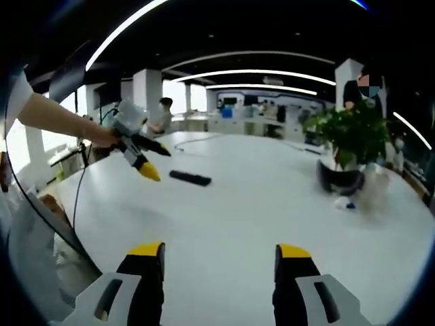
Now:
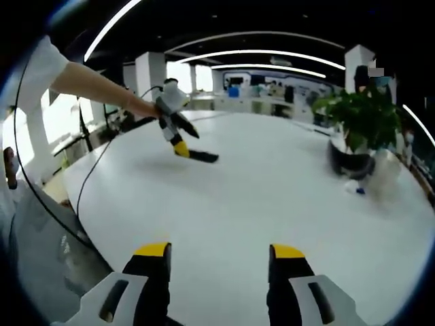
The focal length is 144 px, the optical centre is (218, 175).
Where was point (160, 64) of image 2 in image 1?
[157, 82]
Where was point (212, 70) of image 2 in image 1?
[206, 90]
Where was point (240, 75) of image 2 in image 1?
[233, 95]
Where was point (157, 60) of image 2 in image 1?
[154, 78]
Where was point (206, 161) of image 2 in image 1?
[199, 184]
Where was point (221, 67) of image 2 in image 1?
[215, 87]
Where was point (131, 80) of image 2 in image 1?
[128, 96]
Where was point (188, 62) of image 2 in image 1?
[183, 81]
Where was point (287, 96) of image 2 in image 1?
[279, 115]
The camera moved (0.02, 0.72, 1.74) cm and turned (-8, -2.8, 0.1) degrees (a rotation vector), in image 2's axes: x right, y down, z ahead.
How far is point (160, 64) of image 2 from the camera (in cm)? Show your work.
Match in image 1: (157, 82)
Lens distortion: too large to triangulate
Depth ≈ 287.6 cm
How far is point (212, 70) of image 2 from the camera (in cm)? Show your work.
Match in image 1: (206, 90)
Lens distortion: too large to triangulate
Depth ≈ 481.1 cm
